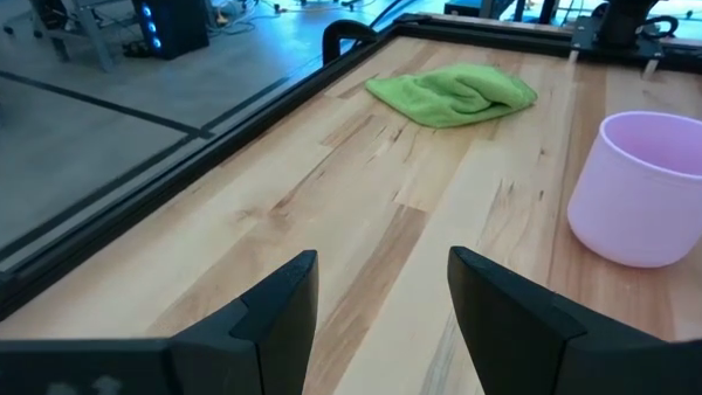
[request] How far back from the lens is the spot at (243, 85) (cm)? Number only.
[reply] 266.6
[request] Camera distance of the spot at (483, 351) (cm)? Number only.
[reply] 8.5
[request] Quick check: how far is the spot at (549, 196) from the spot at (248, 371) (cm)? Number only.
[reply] 35.8
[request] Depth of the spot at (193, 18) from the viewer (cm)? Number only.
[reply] 314.0
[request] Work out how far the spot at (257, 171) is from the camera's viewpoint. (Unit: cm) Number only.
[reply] 39.2
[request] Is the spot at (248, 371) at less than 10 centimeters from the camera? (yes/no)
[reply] Yes.
